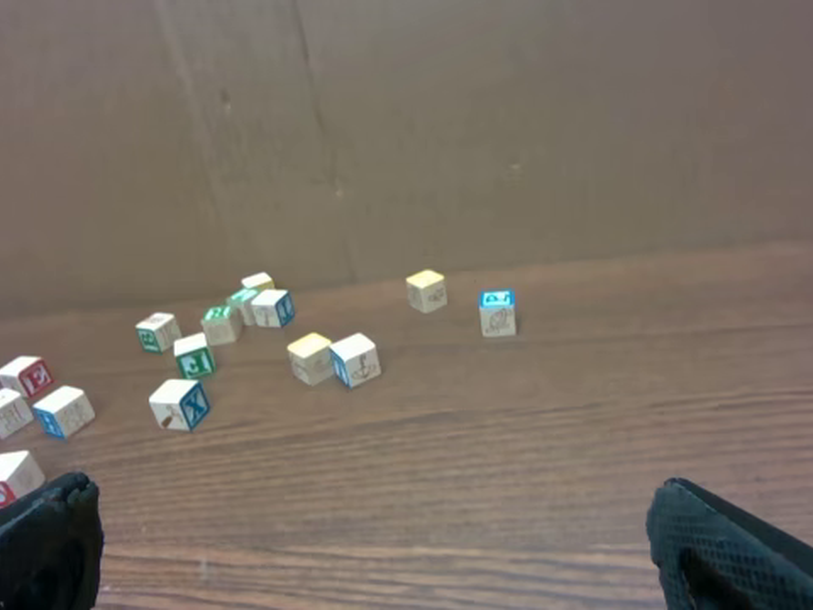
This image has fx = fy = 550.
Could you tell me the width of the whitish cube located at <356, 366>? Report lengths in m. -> 0.036 m or so.
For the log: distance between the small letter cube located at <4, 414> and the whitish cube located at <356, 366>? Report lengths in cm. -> About 31.5 cm apart.
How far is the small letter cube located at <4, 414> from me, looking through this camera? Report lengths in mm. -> The small letter cube located at <4, 414> sits about 477 mm away.
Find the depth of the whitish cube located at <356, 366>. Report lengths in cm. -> 45.3 cm, roughly.
